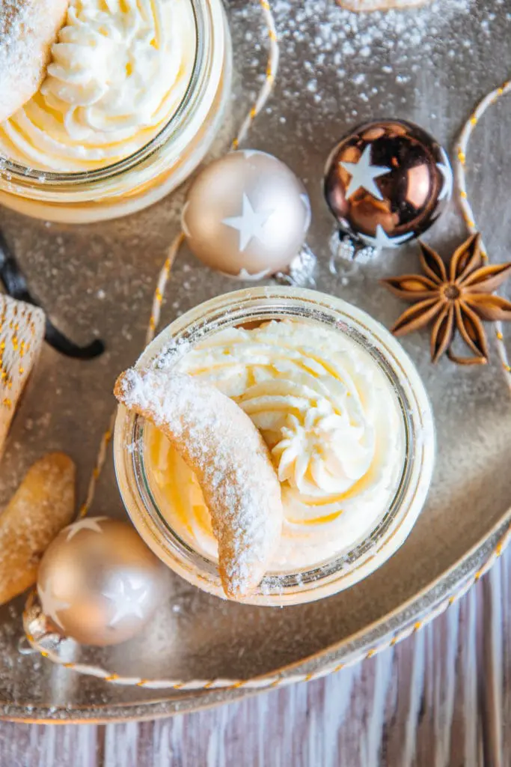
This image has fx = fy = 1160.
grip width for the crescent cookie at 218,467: 1.8 cm
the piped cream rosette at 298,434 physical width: 6.3 cm
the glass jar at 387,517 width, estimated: 8.8 cm
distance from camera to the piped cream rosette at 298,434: 29.1 cm
